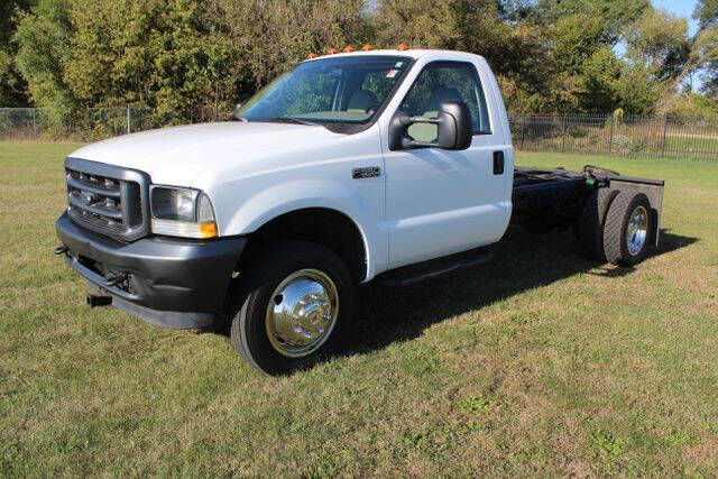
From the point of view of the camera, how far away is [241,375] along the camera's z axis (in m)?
4.00

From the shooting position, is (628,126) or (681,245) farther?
(628,126)

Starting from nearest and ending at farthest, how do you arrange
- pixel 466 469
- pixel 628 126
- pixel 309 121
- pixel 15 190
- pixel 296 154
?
1. pixel 466 469
2. pixel 296 154
3. pixel 309 121
4. pixel 15 190
5. pixel 628 126

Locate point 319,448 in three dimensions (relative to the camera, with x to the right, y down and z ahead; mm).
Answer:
(-203, 1061, 3254)

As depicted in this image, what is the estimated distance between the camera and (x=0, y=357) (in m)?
4.18

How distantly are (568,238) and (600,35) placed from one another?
48178mm

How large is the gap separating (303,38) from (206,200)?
82.2 ft

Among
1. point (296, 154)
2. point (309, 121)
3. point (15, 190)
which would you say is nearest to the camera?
point (296, 154)

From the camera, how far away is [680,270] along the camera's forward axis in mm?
6777

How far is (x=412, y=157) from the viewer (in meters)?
4.43

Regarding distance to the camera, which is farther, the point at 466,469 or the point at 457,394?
the point at 457,394

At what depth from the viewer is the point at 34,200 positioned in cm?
1027

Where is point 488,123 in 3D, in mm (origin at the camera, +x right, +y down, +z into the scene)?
(1049, -935, 5180)

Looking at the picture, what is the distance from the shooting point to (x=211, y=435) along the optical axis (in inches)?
131

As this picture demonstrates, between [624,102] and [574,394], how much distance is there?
45.0 meters

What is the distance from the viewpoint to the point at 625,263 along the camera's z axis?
22.4 ft

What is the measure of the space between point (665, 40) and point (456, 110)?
5344 centimetres

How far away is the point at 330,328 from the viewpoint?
13.7ft

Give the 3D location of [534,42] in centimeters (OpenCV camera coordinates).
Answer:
(889, -1000, 3241)

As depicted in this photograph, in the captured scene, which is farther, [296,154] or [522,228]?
[522,228]

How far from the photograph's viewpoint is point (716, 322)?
17.0 ft

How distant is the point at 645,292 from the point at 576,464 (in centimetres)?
332

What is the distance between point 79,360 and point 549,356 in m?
3.15
